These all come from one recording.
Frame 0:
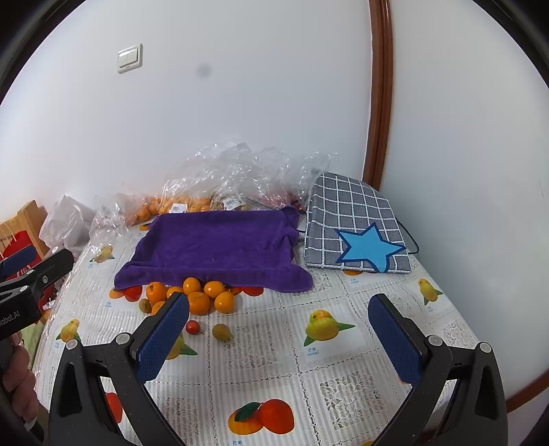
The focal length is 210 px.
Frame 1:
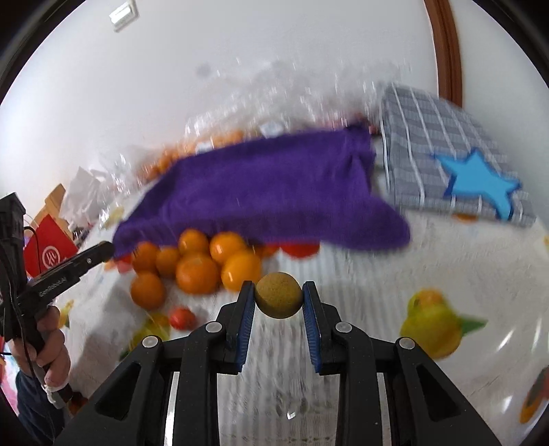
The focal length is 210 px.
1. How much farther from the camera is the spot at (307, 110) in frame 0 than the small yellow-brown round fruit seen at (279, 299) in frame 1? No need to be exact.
475 millimetres
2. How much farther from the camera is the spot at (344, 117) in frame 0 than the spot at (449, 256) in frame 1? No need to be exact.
454 millimetres
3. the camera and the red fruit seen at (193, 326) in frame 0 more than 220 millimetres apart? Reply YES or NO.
YES
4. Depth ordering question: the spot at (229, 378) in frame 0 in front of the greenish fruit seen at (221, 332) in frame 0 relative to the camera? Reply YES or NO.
YES
